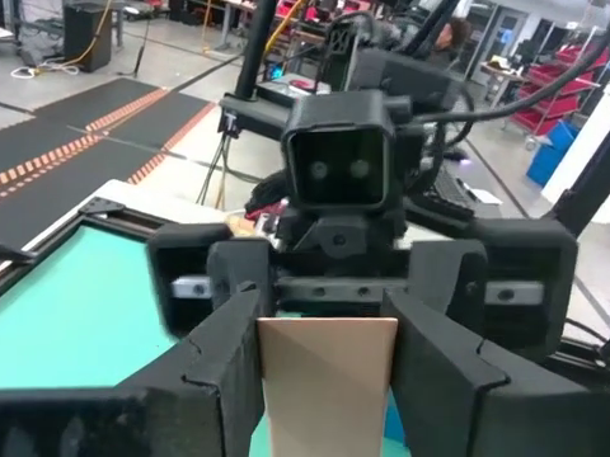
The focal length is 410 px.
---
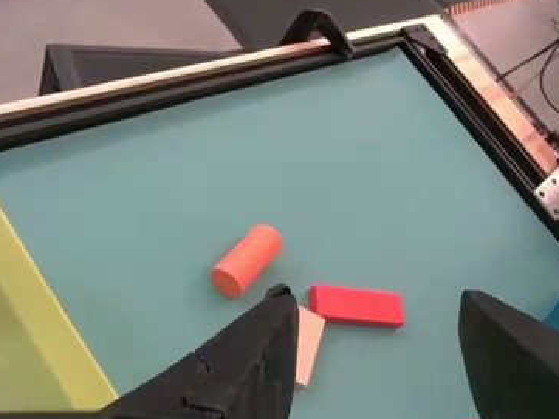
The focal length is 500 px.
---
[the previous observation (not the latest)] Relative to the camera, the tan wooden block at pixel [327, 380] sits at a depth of 0.3 ft.
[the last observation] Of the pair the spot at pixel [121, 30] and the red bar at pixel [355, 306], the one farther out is the spot at pixel [121, 30].
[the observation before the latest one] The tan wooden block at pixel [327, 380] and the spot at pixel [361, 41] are 1.3 ft apart.
